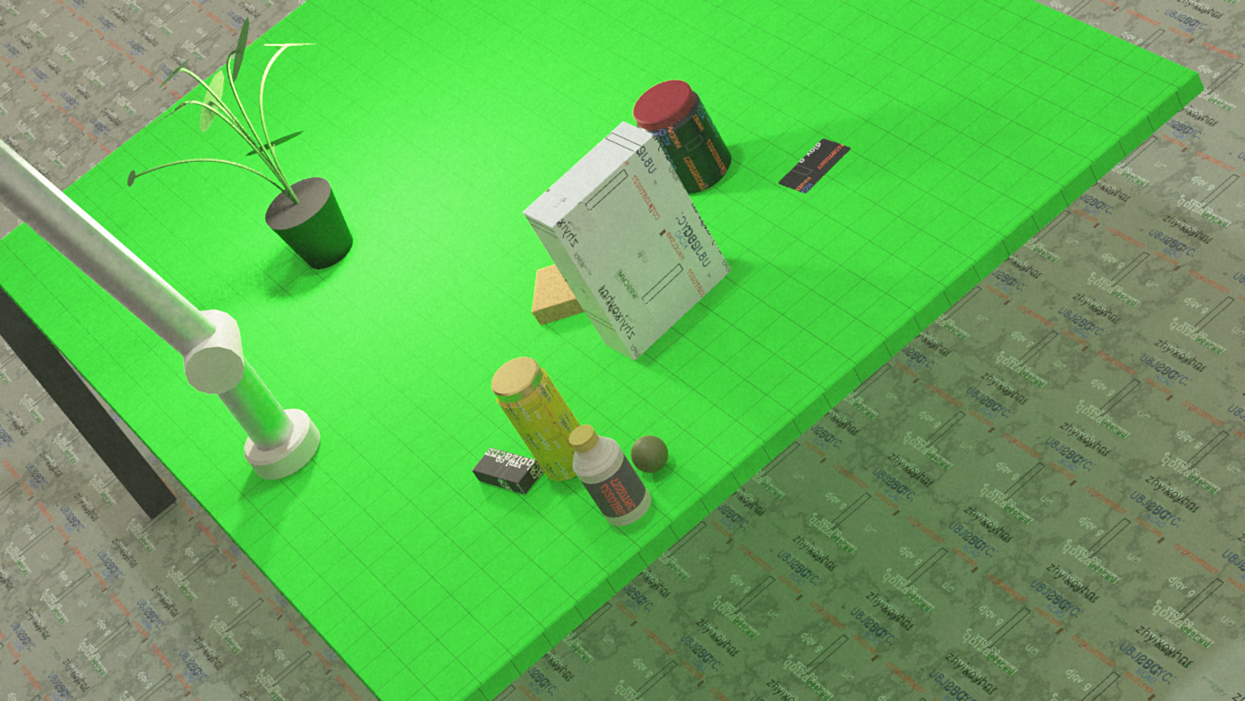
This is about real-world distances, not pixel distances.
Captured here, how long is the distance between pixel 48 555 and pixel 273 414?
138.8cm

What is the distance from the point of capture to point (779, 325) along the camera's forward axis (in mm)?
3191

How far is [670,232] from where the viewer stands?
3.231m

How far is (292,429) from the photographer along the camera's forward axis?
3403 millimetres

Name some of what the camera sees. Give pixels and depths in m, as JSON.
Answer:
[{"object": "jar", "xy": [537, 414], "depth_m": 3.088}, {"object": "bottle", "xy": [608, 477], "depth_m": 3.015}]

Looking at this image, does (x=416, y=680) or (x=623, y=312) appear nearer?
(x=416, y=680)

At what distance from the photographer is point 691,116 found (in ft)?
11.088

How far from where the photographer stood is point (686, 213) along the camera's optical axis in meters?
3.235

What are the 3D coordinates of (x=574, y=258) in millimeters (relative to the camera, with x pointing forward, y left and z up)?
(3160, 56, 106)

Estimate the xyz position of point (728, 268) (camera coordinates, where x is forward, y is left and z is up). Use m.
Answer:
(3.299, -0.128, 0.099)

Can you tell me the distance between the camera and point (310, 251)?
12.045 ft

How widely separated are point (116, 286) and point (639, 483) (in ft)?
2.204

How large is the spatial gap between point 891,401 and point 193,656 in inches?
45.97

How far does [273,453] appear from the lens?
3.390 meters

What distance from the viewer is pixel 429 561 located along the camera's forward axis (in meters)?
3.167

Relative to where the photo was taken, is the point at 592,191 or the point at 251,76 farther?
the point at 251,76

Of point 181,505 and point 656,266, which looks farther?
point 181,505

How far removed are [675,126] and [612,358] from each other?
0.310 meters
